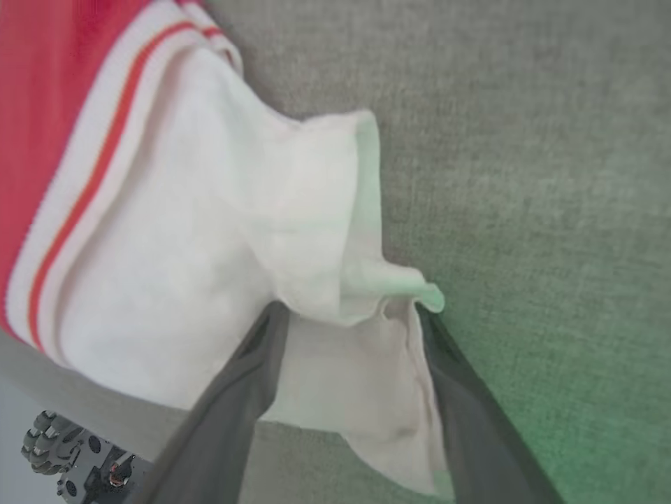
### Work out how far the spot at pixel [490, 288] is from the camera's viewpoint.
7.7 cm

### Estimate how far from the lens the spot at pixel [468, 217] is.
7.5 cm

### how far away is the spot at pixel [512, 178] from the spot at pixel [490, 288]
2.4 cm

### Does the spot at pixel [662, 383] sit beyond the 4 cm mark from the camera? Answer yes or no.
Yes

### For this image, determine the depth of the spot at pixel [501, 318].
7.7 cm

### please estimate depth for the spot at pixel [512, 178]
7.0 cm

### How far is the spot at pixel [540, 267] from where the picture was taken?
7.1 cm

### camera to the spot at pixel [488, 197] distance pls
7.3 cm

